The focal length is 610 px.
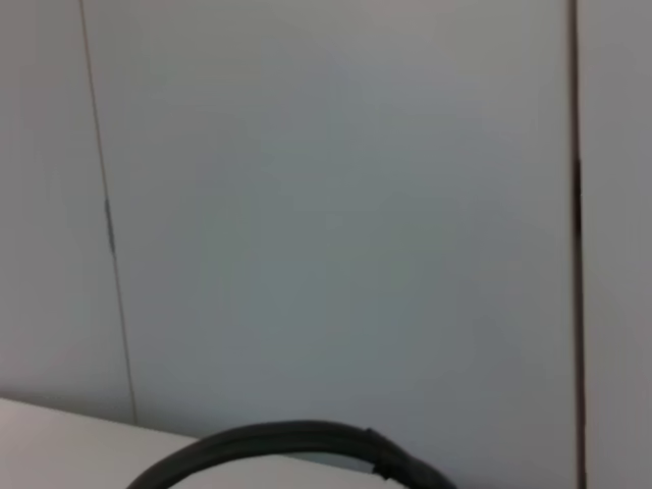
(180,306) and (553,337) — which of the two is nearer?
(553,337)

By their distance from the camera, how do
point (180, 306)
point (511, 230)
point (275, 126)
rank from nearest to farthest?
point (511, 230), point (275, 126), point (180, 306)

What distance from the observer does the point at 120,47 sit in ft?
1.631

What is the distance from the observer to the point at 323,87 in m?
0.421

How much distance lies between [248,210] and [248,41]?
12.2 cm

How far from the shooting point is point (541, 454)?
0.408 m

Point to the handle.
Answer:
(295, 440)

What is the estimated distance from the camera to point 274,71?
1.432 feet

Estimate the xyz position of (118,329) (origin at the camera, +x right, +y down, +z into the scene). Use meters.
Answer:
(-0.194, 0.076, 0.563)

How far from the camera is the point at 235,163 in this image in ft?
1.536

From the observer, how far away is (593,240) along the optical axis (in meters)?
0.361

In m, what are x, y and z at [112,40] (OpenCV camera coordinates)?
(-0.177, -0.165, 0.499)

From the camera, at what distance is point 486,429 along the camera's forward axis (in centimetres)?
42.1

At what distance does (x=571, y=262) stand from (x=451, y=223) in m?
0.075

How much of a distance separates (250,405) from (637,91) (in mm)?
362

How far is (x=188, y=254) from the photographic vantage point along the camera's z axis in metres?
0.508

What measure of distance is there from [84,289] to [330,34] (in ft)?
1.097

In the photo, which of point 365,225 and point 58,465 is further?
point 58,465
